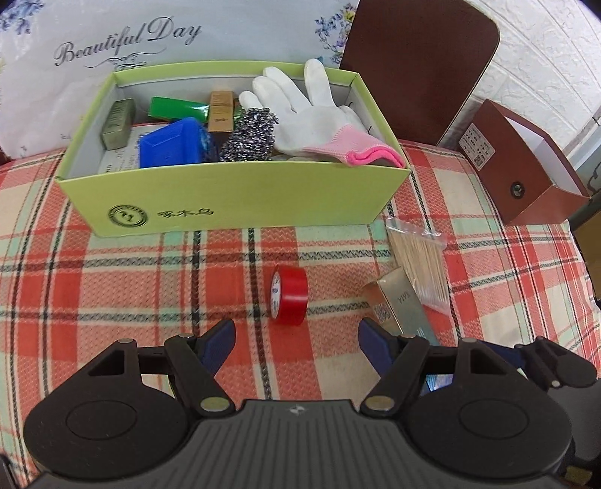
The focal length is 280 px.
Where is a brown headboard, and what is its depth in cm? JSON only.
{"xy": [420, 55], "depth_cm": 24.8}
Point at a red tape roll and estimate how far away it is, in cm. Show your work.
Pixel: (289, 281)
Edge pixels: (287, 325), (291, 265)
Apparent size = √((291 - 287)² + (325 - 265)²) = 60 px
Physical size ≈ 4.4 cm
Depth = focal length × physical size / apparent size = 280 × 4.4 / 60 = 20.5 cm
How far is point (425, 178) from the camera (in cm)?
33.0
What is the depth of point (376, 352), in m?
0.113
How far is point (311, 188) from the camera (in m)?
0.208
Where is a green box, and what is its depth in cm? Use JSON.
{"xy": [234, 194], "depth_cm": 20.0}
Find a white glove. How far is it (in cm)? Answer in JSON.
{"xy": [316, 126], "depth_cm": 23.4}
